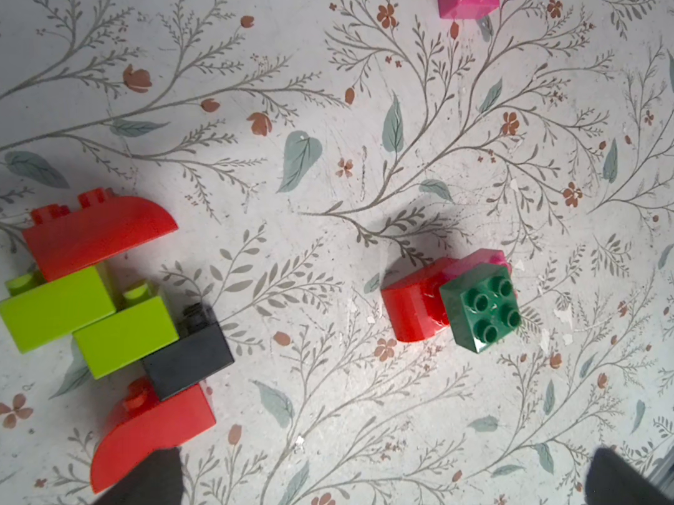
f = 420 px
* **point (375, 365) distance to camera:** 0.246m
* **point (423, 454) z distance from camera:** 0.262m
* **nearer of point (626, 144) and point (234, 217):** Point (234, 217)
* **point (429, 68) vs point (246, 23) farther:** Point (429, 68)
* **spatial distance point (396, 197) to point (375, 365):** 0.093m
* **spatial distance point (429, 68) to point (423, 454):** 0.223m
